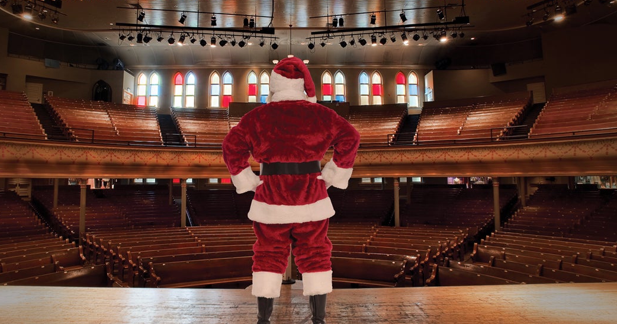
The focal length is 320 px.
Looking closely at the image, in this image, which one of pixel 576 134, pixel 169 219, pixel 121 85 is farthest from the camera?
pixel 121 85

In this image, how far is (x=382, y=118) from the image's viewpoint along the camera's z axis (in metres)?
15.9

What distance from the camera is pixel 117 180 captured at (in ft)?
56.4

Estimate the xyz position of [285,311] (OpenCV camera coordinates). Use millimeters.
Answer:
(-167, 1046, 2189)

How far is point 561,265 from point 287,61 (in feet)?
21.9

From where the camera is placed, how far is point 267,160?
75.9 inches

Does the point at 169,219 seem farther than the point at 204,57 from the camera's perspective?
No

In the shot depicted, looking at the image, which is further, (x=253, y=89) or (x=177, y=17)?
(x=253, y=89)

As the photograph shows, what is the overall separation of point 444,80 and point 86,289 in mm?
18651

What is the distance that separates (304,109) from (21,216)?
12813 mm

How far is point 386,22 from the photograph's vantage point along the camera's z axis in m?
14.5

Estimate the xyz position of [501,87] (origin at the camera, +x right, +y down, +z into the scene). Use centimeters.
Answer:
(1008, -390, 1737)

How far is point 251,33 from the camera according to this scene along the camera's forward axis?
1442cm

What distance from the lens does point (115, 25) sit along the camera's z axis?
13795 mm

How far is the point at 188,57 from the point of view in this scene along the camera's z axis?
17.1 metres

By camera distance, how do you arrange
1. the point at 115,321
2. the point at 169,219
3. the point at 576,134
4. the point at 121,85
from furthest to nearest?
1. the point at 121,85
2. the point at 169,219
3. the point at 576,134
4. the point at 115,321

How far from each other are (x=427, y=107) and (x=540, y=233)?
8.32m

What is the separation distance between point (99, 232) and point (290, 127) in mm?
10082

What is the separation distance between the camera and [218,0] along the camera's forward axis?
38.9 feet

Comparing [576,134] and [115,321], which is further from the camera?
[576,134]

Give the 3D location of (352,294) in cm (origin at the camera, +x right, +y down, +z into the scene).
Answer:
(34, 106, 253)

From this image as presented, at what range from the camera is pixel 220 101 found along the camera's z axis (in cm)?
1756

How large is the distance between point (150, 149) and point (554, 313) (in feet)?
36.1
